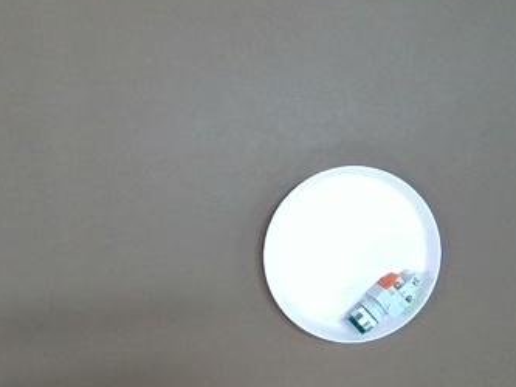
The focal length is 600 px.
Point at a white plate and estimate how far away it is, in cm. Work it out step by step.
Pixel: (352, 225)
Edges: (264, 254), (440, 254)
Span in the image = 440 - 264 = 176 px
Real span ≈ 18.4 cm
Distance from the camera = focal length · real span / span in the image = 600 · 18.4 / 176 = 62.7 cm
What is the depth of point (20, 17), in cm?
61.7
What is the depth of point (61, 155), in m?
0.631
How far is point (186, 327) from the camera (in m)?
0.647
